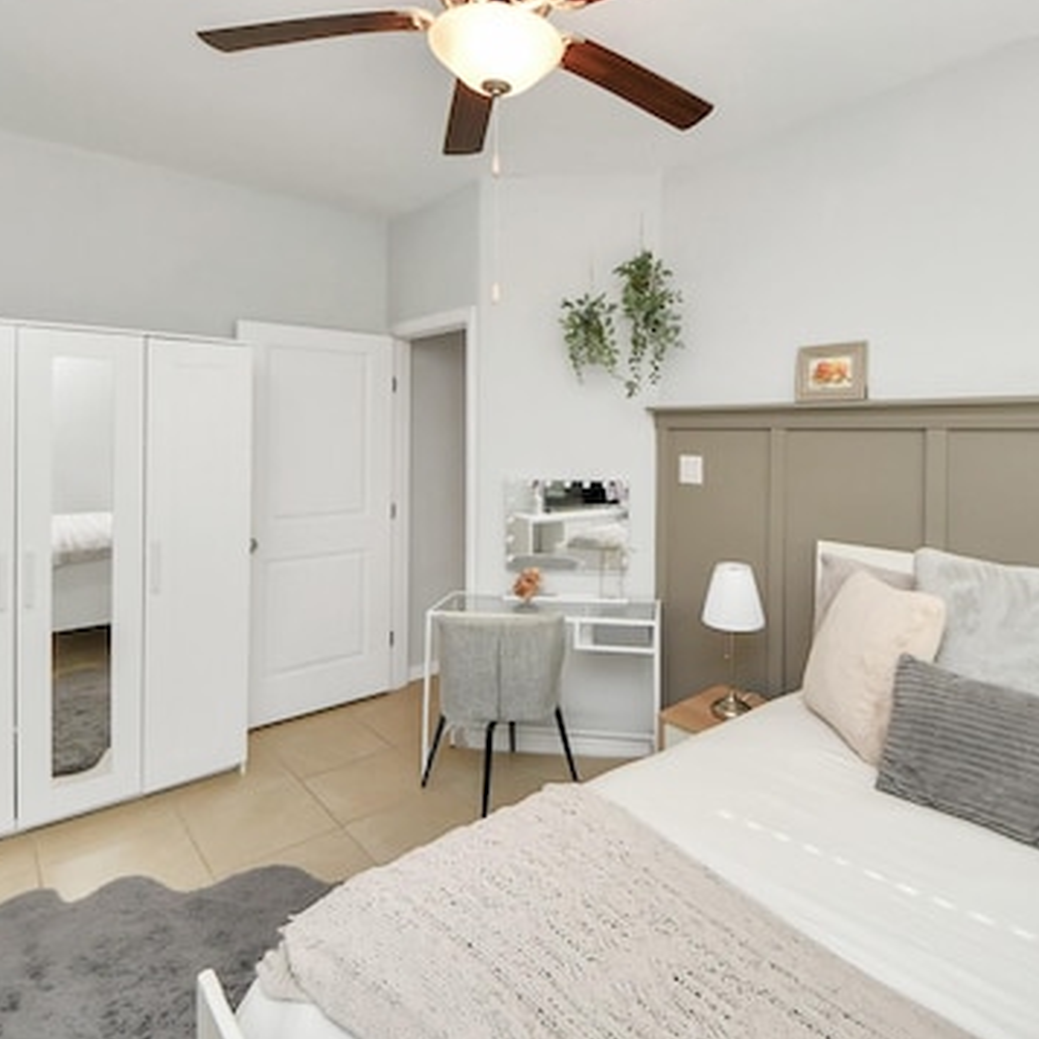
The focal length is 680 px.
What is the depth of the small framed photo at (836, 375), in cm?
250.8
